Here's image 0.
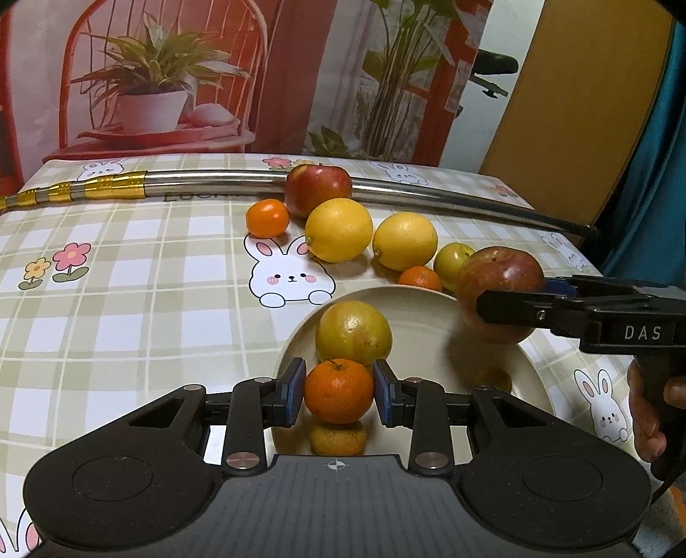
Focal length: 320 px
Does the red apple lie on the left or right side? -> right
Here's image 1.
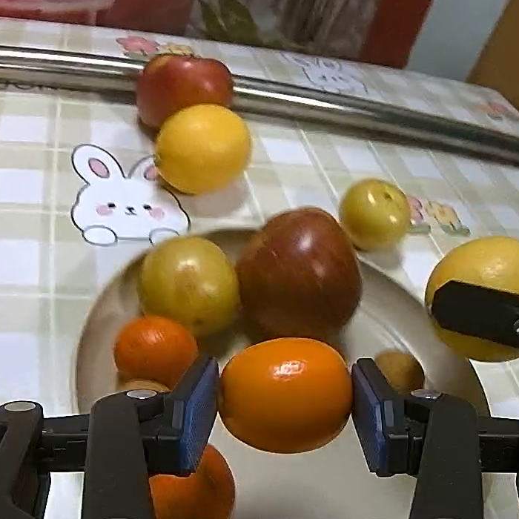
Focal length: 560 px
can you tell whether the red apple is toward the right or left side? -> left
